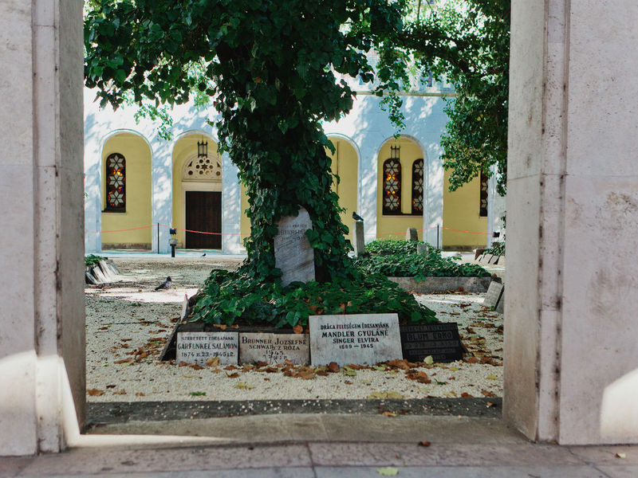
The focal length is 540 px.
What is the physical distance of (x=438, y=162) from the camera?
2236 cm

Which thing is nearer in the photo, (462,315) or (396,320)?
(396,320)

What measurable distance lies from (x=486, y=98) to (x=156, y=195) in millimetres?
14403

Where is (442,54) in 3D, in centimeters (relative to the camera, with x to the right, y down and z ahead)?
(206, -308, 901)

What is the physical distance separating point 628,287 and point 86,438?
317 cm

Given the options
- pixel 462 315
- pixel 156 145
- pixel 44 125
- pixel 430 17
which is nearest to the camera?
pixel 44 125

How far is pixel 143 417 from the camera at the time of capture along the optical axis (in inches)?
139

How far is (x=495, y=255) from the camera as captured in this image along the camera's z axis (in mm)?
16980

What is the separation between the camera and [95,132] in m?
20.8

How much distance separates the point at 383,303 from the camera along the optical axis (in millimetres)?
5441

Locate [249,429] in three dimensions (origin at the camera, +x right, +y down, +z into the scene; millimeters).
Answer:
(-416, 1135, 3223)

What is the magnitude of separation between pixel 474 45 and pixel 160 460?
8726 mm

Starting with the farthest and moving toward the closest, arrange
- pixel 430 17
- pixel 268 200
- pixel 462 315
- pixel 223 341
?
1. pixel 430 17
2. pixel 462 315
3. pixel 268 200
4. pixel 223 341

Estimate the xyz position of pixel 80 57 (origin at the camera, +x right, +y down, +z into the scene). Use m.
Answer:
(-1.39, -1.05, 3.14)

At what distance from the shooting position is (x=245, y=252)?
21.2 meters

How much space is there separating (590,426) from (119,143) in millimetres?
22569

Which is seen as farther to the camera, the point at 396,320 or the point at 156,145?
the point at 156,145

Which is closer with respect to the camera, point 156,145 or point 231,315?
point 231,315

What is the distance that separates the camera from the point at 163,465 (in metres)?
2.70

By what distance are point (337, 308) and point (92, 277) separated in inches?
299

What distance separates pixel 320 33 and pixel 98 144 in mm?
18270

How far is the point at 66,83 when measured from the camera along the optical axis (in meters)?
2.95

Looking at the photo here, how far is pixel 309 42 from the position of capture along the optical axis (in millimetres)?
4586
